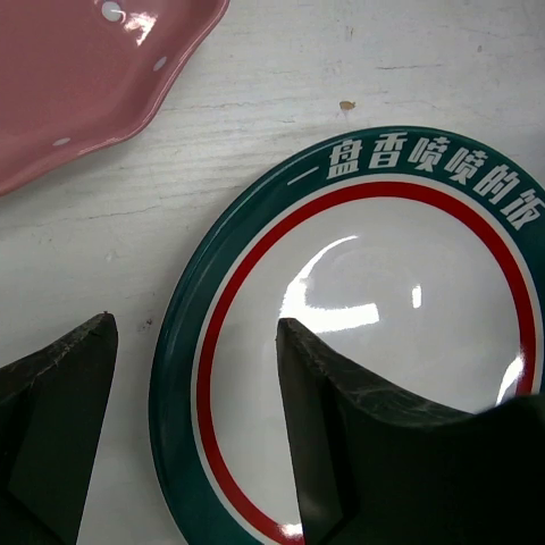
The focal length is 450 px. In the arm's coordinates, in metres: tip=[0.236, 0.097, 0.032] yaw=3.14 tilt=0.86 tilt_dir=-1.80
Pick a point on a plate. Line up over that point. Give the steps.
Plate: pixel (404, 241)
Spot straight below the gripper: (192, 325)
Offset right in the picture ≈ 0.096 m
Offset up in the picture ≈ 0.029 m
Picture right, in the arm's axes = (cos(yaw), sin(yaw)) = (cos(3.14), sin(3.14)) = (-1.000, 0.002)
Picture up, in the arm's axes = (-sin(yaw), cos(yaw)) = (-0.002, -1.000)
Move = offset right × picture right + offset up × picture up = 0.096 × (-1.000, 0.002) + 0.029 × (-0.002, -1.000) = (-0.096, -0.029) m
Goal = tip + move = (0.236, 0.097) + (-0.096, -0.029) = (0.140, 0.068) m
Length of the move = √((-0.096)² + (-0.029)²) = 0.100 m
Lined up already (within 0.02 m)? 0.100 ≥ 0.02, so no
